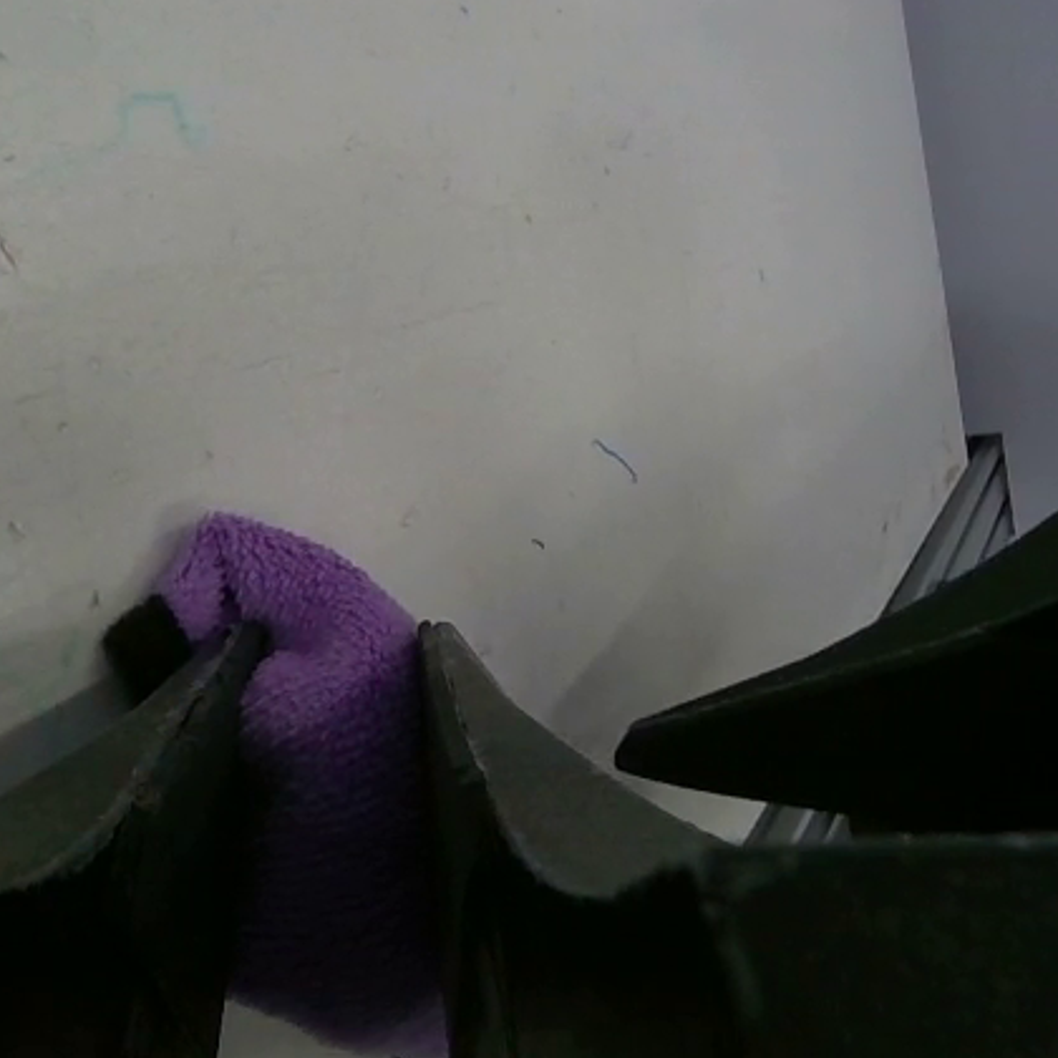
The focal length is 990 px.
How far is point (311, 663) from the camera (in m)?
0.132
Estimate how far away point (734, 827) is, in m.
0.299
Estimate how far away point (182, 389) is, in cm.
15.2
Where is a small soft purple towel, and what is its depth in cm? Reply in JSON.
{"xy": [338, 933], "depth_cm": 12.1}
